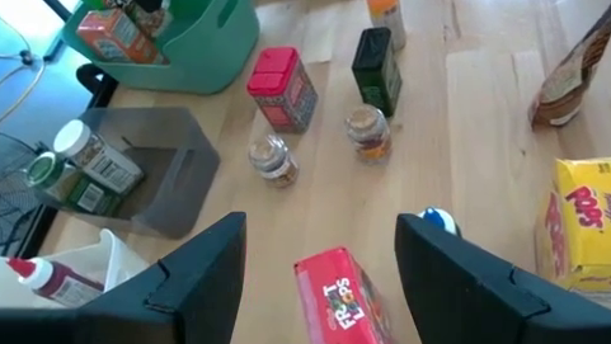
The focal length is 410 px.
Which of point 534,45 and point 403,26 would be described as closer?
point 534,45

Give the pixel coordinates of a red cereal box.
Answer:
[348,315]

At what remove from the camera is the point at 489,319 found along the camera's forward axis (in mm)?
68

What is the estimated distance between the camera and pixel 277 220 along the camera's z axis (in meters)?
0.45

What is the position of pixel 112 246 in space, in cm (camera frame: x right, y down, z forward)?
(-20.2, 7.8, 42.0)

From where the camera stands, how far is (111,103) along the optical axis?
667 millimetres

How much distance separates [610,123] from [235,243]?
420 millimetres

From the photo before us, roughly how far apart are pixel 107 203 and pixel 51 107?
2.26 m

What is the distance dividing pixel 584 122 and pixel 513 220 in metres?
0.12

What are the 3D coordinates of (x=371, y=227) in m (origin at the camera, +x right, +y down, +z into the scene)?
(0.064, 0.054, 0.408)

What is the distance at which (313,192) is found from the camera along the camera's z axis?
1.475 ft

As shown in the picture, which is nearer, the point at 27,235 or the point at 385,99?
the point at 385,99

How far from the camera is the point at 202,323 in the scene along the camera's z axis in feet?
0.23

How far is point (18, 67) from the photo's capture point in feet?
9.01

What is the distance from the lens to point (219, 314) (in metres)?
0.08

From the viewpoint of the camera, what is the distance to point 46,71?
8.472 ft

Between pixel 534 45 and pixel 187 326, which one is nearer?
pixel 187 326

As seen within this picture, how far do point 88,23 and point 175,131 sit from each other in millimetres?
216
